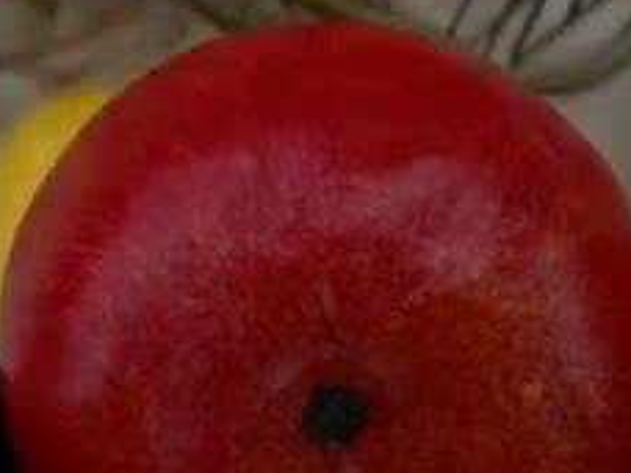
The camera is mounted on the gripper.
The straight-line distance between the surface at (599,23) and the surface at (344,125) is 0.229 m.
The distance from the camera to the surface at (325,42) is 0.089 m.
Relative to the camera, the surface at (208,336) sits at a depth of 0.079 m.
